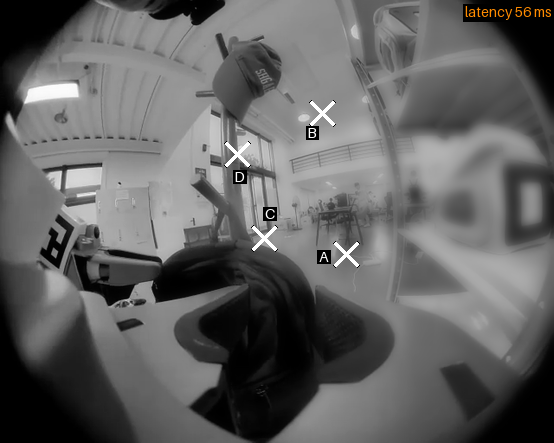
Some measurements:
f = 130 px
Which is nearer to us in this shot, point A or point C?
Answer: point A
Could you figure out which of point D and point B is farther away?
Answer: point B
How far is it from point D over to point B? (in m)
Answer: 5.93 meters
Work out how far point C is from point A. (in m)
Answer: 2.68 meters
